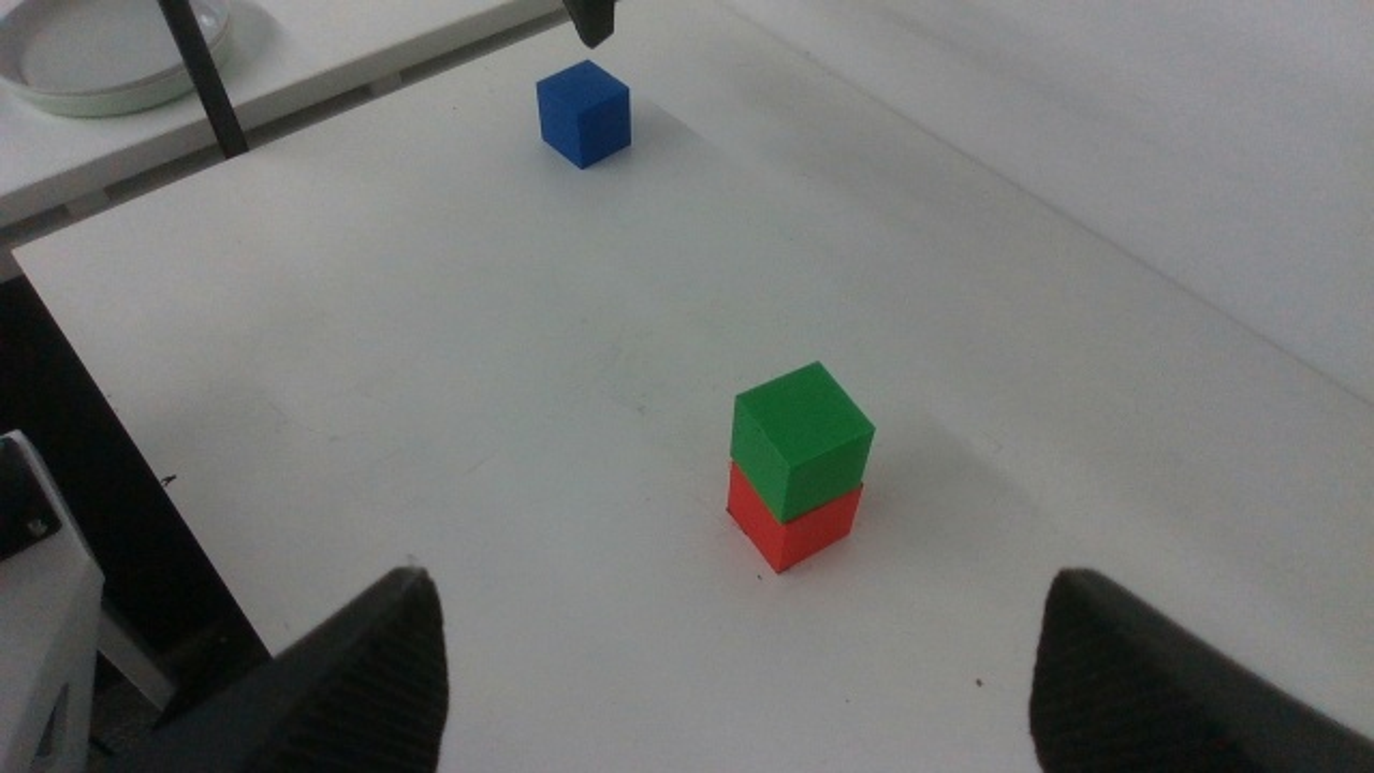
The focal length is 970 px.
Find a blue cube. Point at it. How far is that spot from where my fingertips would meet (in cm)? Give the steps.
Where the fingertips would meet: pixel (741, 643), depth ~ 11.9 cm
Blue cube: pixel (580, 112), depth ~ 69.9 cm
Ahead = object depth - fingertip depth = 69.9 - 11.9 = 58.0 cm
Right of the fingertips ~ -8.3 cm
Down from the fingertips ~ -22.7 cm
Straight-line distance = sqrt(ahead**2 + right**2 + down**2) = sqrt(58.0**2 + (-8.3)**2 + (-22.7)**2) = 62.8 cm
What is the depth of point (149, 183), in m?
0.756
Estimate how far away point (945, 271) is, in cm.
68.2
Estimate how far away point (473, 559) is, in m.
0.530
